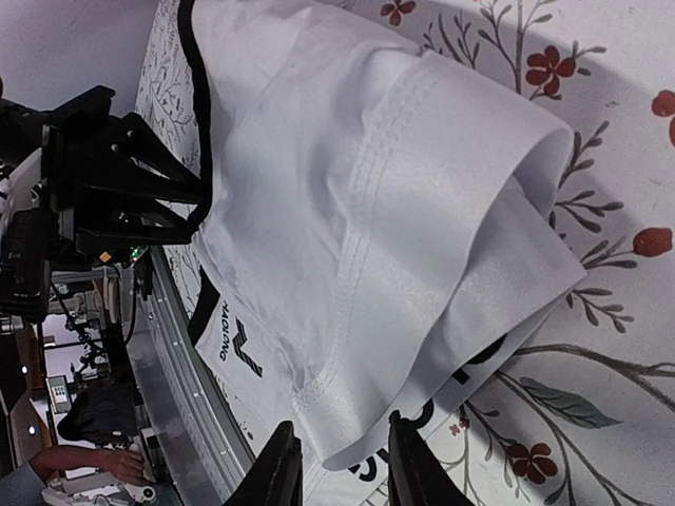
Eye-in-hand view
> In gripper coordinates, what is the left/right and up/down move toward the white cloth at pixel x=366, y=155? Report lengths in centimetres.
0.4 centimetres right, then 7.4 centimetres up
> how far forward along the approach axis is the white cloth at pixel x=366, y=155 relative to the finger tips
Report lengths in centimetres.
1.0 centimetres
